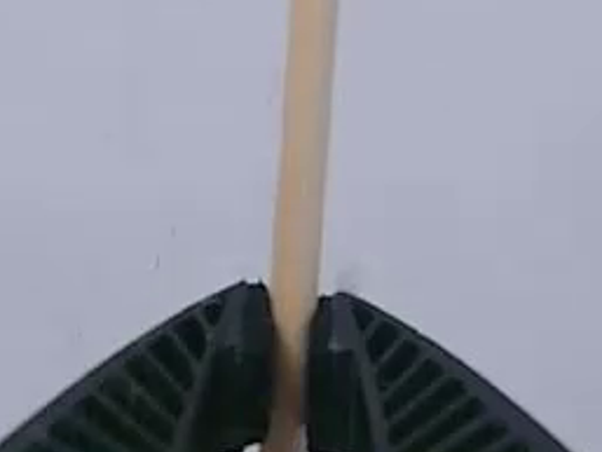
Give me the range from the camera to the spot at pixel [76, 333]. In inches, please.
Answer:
~13.7 in
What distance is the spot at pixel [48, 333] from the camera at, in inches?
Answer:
~13.9 in
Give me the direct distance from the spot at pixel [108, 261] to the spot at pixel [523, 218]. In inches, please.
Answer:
~5.1 in
